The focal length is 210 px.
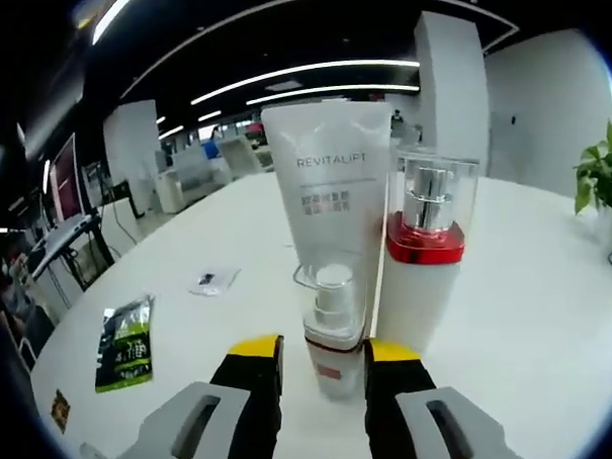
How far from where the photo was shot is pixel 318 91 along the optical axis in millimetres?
3932

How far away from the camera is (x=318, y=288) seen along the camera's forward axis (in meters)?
0.09

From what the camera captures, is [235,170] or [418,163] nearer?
[418,163]

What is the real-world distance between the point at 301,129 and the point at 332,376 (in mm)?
132

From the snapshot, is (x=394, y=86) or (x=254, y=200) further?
(x=394, y=86)

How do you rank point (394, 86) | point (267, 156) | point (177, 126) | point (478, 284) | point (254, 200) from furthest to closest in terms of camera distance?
point (177, 126)
point (394, 86)
point (267, 156)
point (254, 200)
point (478, 284)

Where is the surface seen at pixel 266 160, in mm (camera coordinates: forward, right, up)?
(2229, -434, 757)

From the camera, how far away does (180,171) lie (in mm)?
2199

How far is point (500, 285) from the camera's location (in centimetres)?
18.6

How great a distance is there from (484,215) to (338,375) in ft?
1.55

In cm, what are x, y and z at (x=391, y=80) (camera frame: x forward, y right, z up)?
(345.9, 174.5, 320.0)

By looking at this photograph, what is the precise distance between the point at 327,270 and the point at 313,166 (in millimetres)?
45

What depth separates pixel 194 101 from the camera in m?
3.84

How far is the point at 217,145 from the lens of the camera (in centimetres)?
171.0

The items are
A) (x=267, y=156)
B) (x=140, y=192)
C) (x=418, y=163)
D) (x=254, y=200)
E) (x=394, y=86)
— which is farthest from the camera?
(x=394, y=86)

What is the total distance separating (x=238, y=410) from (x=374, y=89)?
4.93 m

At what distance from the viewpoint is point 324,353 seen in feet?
0.31

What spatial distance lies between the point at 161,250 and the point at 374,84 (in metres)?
4.79

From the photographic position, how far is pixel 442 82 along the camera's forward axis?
63.09 inches

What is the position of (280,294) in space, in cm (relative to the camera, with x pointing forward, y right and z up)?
(24.6, -3.1, -7.7)

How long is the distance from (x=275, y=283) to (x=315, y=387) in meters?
0.15

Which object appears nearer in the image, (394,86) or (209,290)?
(209,290)

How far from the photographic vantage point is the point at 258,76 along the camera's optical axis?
361.2 cm
